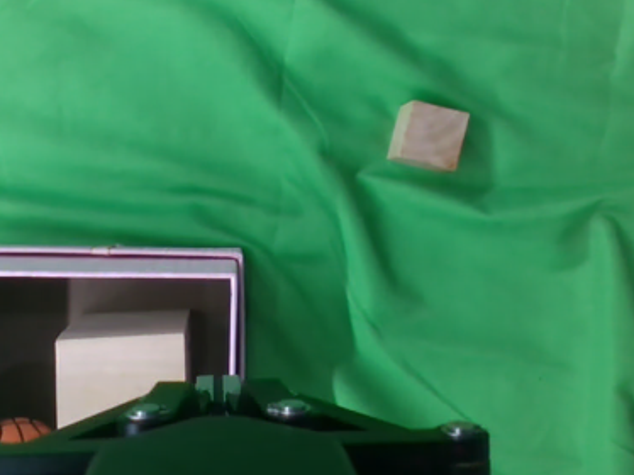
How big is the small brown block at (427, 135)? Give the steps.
True span ≈ 3.6 cm
Opposite edges: (395, 127), (462, 144)
Span in pixels = √((462 - 395)² + (144 - 127)²) = 69 px
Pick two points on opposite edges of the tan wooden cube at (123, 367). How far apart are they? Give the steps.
True span ≈ 6.1 cm
Opposite edges: (56, 371), (187, 365)
Span in pixels = √((187 - 56)² + (371 - 365)²) = 131 px
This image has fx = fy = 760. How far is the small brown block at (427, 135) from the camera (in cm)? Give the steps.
Depth = focal length × true span / span in pixels = 760 × 3.6 / 69 = 39.7 cm
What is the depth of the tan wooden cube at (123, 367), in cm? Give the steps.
Depth = focal length × true span / span in pixels = 760 × 6.1 / 131 = 35.4 cm
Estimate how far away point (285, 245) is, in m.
0.424
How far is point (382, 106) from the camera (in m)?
0.425
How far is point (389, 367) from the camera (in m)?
0.423
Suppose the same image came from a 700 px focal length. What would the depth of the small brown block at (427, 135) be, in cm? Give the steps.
Depth = focal length × true span / span in pixels = 700 × 3.6 / 69 = 36.5 cm
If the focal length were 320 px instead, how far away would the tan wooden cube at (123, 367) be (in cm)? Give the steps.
Depth = focal length × true span / span in pixels = 320 × 6.1 / 131 = 14.9 cm
